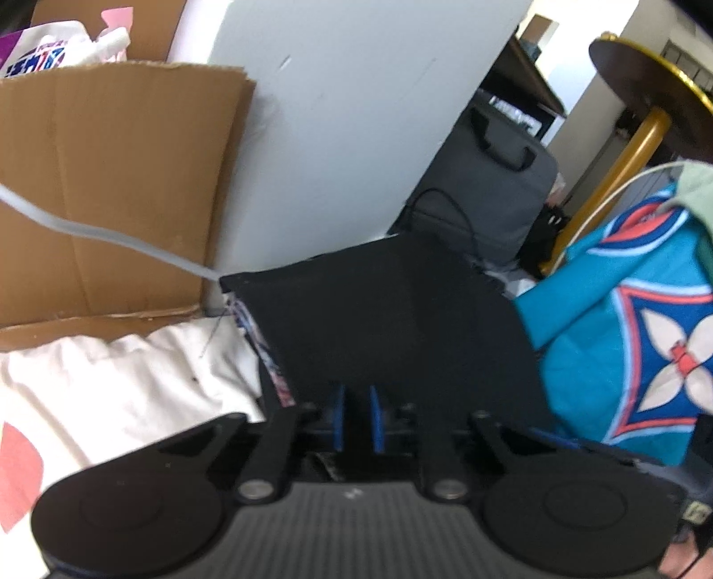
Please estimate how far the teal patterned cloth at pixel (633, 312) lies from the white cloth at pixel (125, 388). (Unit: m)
Estimated: 0.451 m.
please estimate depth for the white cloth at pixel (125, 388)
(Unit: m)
Approximately 0.188 m.
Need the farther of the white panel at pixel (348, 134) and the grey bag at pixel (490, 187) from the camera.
That's the grey bag.
